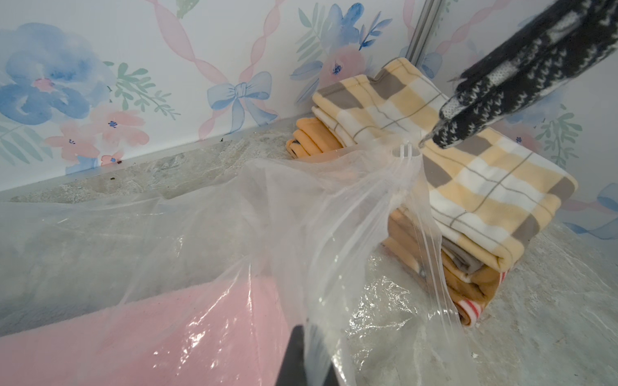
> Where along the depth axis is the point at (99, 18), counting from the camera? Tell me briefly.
About 37.7 centimeters.
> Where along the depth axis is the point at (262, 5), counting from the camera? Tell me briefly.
About 48.2 centimeters.
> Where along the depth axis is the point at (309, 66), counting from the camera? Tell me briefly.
About 62.4 centimeters.
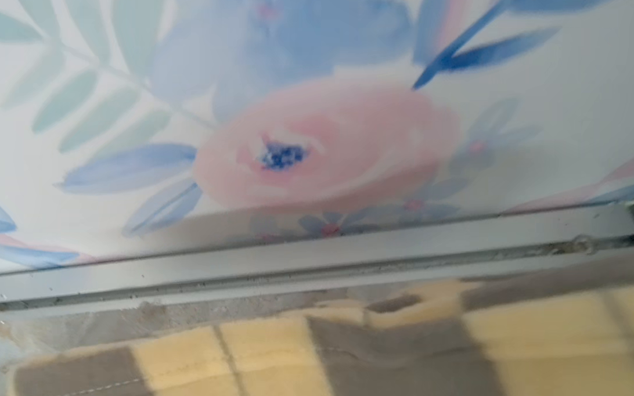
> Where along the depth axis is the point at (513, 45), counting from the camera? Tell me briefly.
About 20.2 centimeters.
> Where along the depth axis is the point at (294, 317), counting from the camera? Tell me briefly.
About 17.9 centimeters.
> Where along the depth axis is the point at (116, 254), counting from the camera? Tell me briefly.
About 28.4 centimeters.
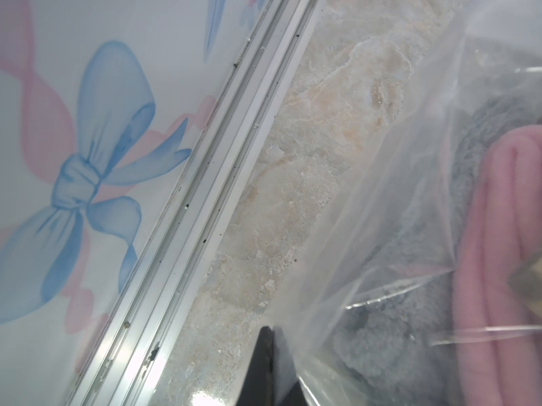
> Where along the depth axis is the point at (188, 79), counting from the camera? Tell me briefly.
About 18.8 centimeters.
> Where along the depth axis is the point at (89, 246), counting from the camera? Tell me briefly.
About 14.9 centimeters.
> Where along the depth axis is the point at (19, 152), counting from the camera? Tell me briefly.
About 8.9 centimeters.
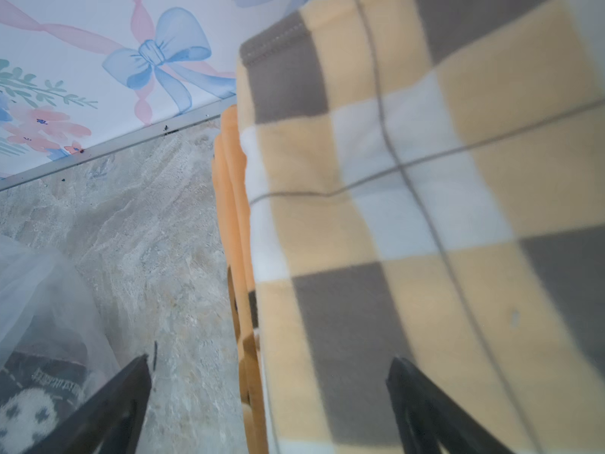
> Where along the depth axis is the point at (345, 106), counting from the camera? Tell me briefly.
About 15.5 centimeters.
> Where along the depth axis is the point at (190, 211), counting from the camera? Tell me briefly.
About 32.9 centimeters.
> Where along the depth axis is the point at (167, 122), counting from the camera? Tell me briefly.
About 38.3 centimeters.
